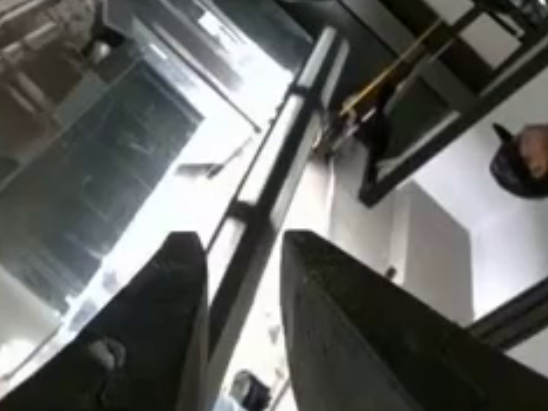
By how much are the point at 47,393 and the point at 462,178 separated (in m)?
4.36

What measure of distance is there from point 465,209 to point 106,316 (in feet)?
14.28

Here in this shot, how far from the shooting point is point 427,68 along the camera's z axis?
4.93 meters

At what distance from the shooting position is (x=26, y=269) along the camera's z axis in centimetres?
266.5

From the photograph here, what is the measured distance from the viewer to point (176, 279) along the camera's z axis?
88mm

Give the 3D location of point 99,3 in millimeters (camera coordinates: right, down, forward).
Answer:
(-1044, -1202, 4378)

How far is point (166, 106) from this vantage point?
4143 millimetres

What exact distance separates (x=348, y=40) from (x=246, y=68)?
2.604 feet

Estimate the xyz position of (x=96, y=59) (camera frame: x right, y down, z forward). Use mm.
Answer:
(-995, -816, 4136)

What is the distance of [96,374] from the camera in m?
0.07

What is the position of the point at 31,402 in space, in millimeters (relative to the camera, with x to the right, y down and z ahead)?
(-19, 16, 60)

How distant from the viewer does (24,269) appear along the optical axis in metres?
2.65

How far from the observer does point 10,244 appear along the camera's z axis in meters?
2.67

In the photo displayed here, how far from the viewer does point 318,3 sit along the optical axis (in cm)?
518.8

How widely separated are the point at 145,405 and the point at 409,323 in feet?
0.10

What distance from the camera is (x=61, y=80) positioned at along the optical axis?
392.9 cm

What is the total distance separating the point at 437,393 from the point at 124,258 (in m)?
3.14
